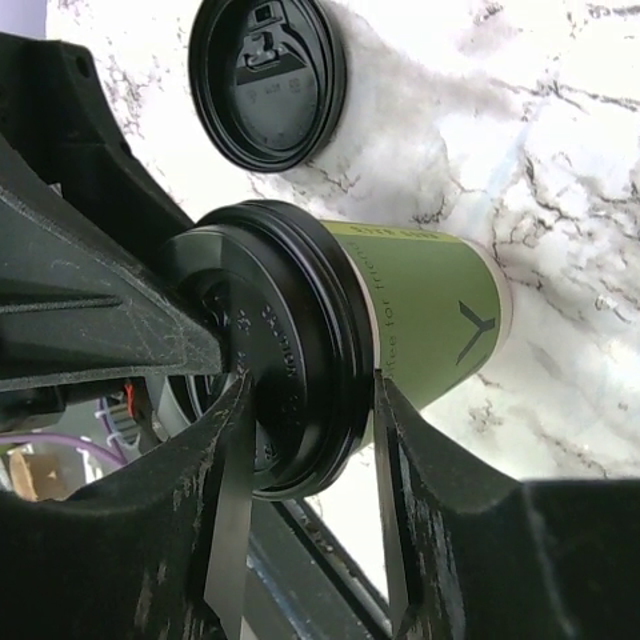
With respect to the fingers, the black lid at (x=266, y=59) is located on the left.
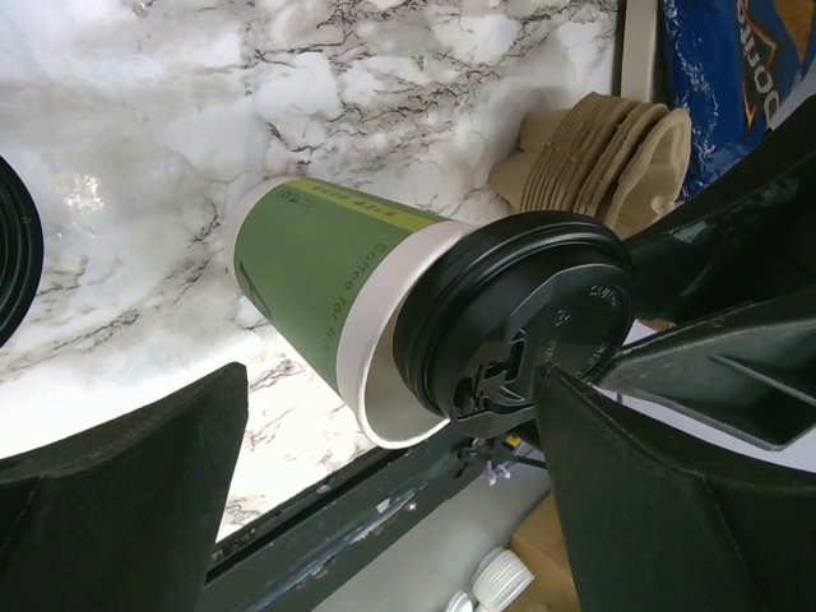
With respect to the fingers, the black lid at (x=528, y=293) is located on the right.
